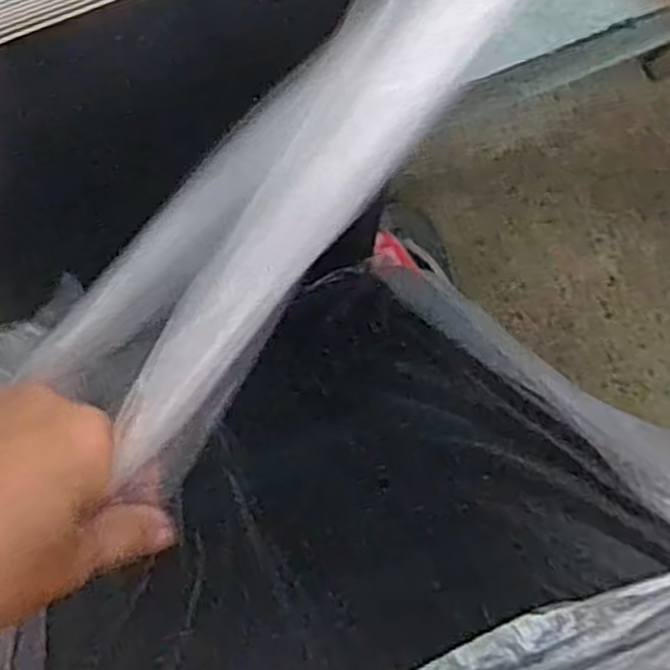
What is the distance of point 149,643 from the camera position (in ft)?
1.052

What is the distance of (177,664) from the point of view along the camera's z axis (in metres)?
0.308

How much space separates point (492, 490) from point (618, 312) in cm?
20.3

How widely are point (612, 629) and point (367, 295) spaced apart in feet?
0.994

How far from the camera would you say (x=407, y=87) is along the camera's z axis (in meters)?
0.220

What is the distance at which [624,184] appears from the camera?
18.59 inches

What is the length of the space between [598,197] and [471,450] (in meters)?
0.205

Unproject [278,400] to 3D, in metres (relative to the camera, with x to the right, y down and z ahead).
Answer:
(-0.035, 0.033, 0.447)

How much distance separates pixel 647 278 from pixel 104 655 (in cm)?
34.9

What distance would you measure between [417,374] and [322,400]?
0.171 ft

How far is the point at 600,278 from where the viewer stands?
0.501m

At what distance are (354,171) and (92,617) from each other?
0.228 meters

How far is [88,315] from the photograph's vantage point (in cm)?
27.1

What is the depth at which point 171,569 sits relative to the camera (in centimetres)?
35.3

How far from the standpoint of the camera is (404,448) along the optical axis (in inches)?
15.00

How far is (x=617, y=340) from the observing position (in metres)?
0.505

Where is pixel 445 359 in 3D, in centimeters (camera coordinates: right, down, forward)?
(5.3, 0.8, 42.9)

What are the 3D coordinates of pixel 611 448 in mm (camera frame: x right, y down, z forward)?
(93, 34, 310)
